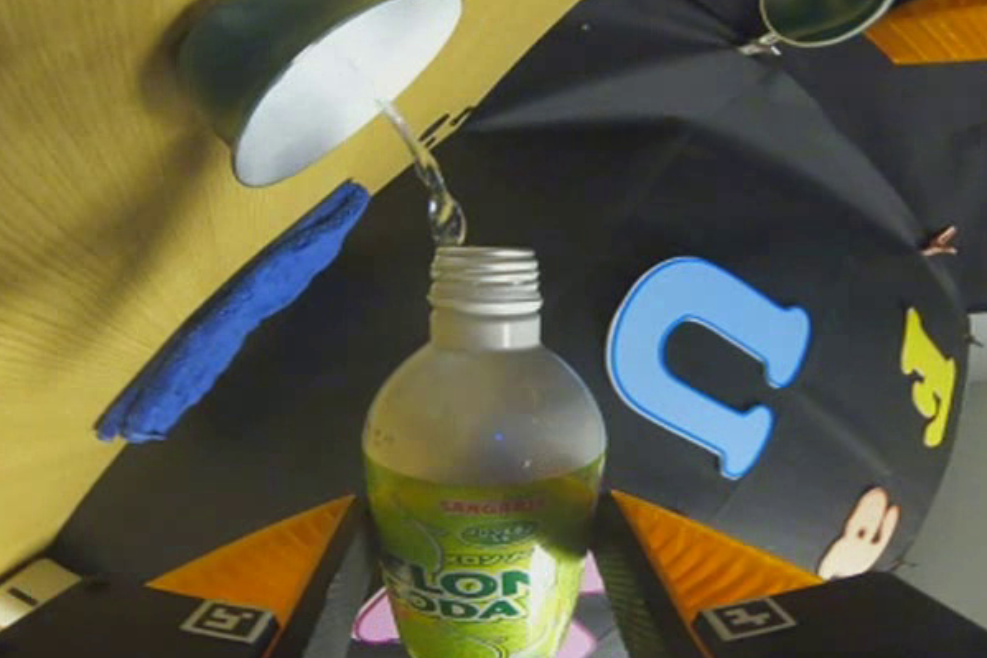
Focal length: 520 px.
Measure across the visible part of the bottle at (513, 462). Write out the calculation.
Real span ≈ 5.4 cm
Opposite edges: (364, 462), (602, 462)
Span in pixels = 602 − 364 = 238 px
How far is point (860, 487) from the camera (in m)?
0.591
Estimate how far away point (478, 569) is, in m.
0.107
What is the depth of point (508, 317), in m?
0.115
